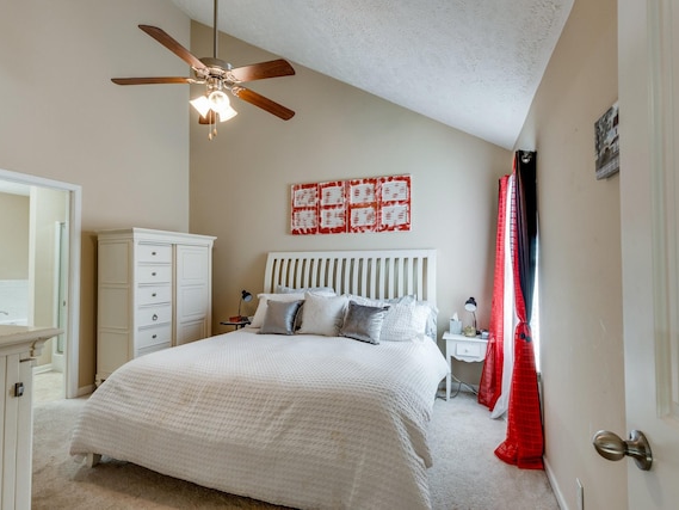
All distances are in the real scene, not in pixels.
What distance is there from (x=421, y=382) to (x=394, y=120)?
2.87 meters

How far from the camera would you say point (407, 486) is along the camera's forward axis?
63.5 inches

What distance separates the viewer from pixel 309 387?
193 centimetres

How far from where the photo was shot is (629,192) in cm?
69

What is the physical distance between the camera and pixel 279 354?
251 cm

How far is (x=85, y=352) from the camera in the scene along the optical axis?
12.1ft

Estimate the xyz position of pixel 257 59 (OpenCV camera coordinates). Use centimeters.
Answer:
(-104, -245, 456)

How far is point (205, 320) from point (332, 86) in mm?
3160

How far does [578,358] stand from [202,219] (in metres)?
4.43

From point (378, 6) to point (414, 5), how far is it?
31 centimetres

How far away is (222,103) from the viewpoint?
7.77 feet

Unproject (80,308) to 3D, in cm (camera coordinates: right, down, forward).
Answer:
(-262, 54, 364)

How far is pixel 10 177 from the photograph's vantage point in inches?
119

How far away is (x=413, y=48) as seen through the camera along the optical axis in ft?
8.08

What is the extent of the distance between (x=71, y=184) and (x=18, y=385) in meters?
3.07

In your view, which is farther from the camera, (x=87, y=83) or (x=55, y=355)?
(x=55, y=355)

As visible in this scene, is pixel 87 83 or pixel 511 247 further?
pixel 87 83

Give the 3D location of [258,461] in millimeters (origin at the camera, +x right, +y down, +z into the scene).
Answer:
(-409, 1038, 1828)

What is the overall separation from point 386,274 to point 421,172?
115 centimetres

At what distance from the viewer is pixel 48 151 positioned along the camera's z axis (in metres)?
3.35

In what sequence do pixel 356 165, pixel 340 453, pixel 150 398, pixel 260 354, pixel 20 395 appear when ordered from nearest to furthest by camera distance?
pixel 20 395, pixel 340 453, pixel 150 398, pixel 260 354, pixel 356 165

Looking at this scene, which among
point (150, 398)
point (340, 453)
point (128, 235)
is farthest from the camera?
point (128, 235)

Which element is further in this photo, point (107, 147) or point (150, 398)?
point (107, 147)
